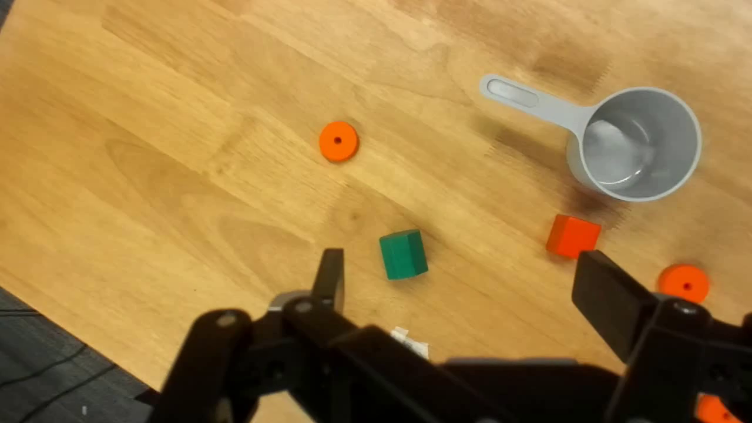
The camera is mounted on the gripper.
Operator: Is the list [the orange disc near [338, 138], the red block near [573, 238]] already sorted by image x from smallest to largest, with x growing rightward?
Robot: Yes.
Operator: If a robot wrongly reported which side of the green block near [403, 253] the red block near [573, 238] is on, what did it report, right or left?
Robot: Left.
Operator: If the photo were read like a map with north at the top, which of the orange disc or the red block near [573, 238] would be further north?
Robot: The orange disc.
